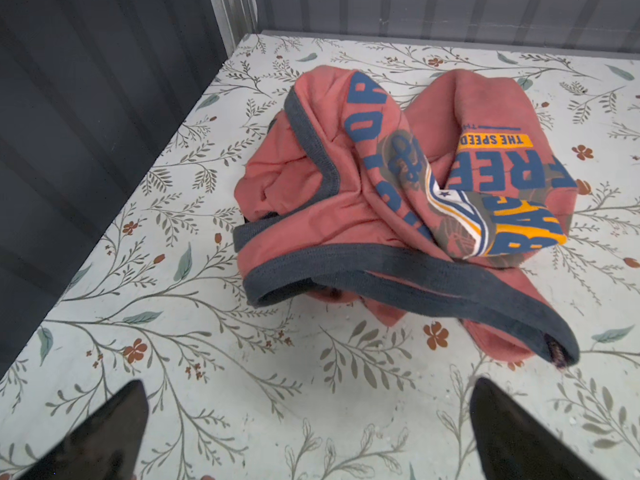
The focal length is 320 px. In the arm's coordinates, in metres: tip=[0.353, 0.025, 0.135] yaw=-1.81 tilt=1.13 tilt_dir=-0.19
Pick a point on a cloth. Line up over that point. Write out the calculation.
Cloth: at (360, 227)
Spot straight below the gripper: (326, 440)
Offset right in the picture ≈ 0.030 m
Offset up in the picture ≈ 0.101 m
Picture right, in the arm's axes = (cos(yaw), sin(yaw)) = (cos(-1.81), sin(-1.81)) = (-0.237, -0.972)
Picture up, in the arm's axes = (-sin(yaw), cos(yaw)) = (0.972, -0.237)
Move = offset right × picture right + offset up × picture up = 0.030 × (-0.237, -0.972) + 0.101 × (0.972, -0.237) = (0.091, -0.053) m
New position = tip + move = (0.353, 0.025) + (0.091, -0.053) = (0.444, -0.028) m
Distance to move = √(0.091² + (-0.053)²) = 0.105 m
Already lined up (within 0.02 m)? 0.105 ≥ 0.02, so no
